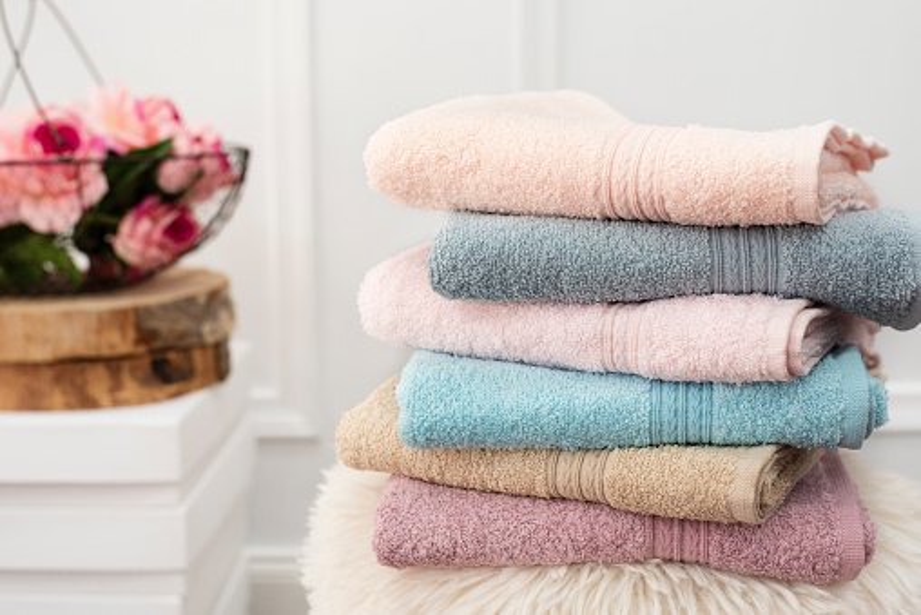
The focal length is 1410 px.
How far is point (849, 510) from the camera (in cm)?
87.6
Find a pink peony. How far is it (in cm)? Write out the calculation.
Location: (131, 118)
Endpoints: (87, 109), (180, 127)
Apparent span = √((180 - 87)² + (127 - 109)²) = 95 px
True span ≈ 8.6 cm
Distance from the camera = focal length × true span / apparent span = 1410 × 8.6 / 95 = 127.6 cm
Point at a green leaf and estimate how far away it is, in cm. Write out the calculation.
Location: (131, 176)
Endpoints: (102, 211), (165, 140)
Apparent span = √((165 - 102)² + (211 - 140)²) = 95 px
True span ≈ 8.4 cm
Distance from the camera = focal length × true span / apparent span = 1410 × 8.4 / 95 = 124.7 cm
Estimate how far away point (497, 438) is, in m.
0.893
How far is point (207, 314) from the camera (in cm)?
128.4
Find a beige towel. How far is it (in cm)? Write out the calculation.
Location: (586, 468)
Endpoints: (339, 443), (789, 490)
Apparent span = √((789 - 339)² + (490 - 443)²) = 452 px
True span ≈ 28.1 cm
Distance from the camera = focal length × true span / apparent span = 1410 × 28.1 / 452 = 87.7 cm
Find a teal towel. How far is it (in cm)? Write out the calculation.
Location: (630, 405)
Endpoints: (397, 401), (883, 409)
Apparent span = √((883 - 397)² + (409 - 401)²) = 486 px
True span ≈ 30.3 cm
Distance from the camera = focal length × true span / apparent span = 1410 × 30.3 / 486 = 87.9 cm
